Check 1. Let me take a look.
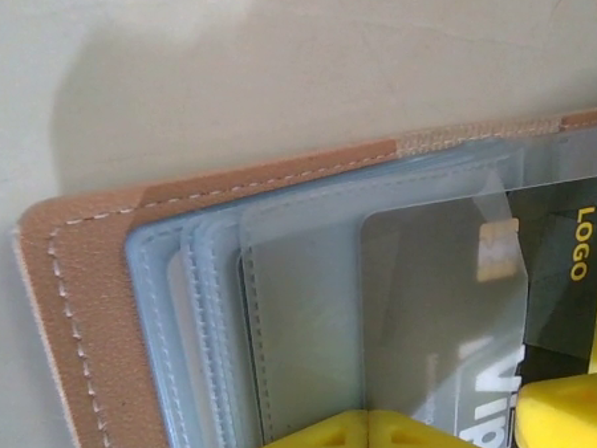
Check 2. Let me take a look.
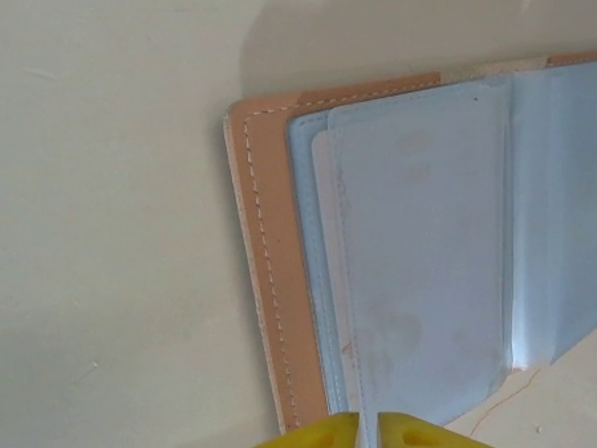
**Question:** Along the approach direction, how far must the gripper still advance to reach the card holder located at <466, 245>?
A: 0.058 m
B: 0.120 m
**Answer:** A

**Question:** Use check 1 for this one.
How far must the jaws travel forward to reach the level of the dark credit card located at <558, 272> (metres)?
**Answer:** 0.024 m

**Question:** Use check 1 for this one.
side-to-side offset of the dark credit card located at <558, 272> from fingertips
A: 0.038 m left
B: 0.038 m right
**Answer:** B

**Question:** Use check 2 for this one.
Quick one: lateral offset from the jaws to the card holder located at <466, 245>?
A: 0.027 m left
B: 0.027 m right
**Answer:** B

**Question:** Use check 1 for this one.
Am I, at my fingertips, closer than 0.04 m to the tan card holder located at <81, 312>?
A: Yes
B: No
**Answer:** B

